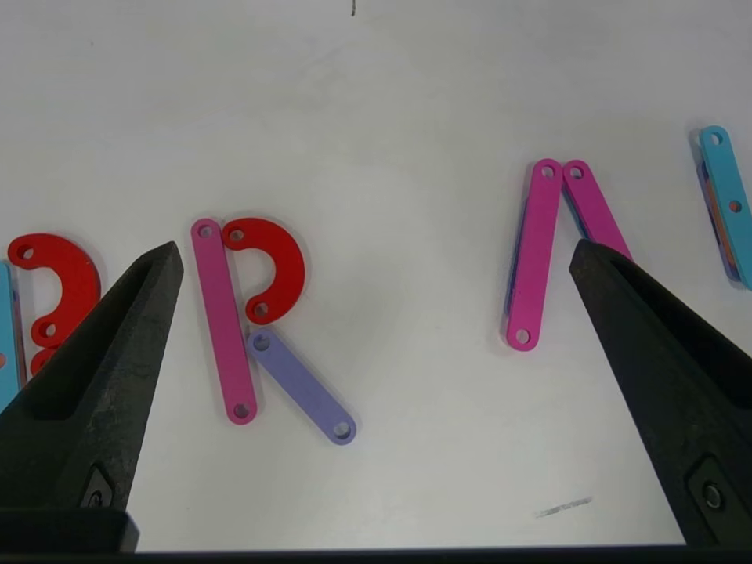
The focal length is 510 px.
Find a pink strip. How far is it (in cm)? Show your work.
Pixel: (206, 232)
Edge pixels: (203, 218), (244, 423)
Span in the image = √((244 - 203)² + (423 - 218)²) = 209 px
Actual span ≈ 13.1 cm
Depth = focal length · actual span / span in the image = 510 · 13.1 / 209 = 32.0 cm
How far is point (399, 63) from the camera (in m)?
0.371
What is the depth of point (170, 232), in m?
0.326
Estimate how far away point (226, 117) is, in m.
0.348
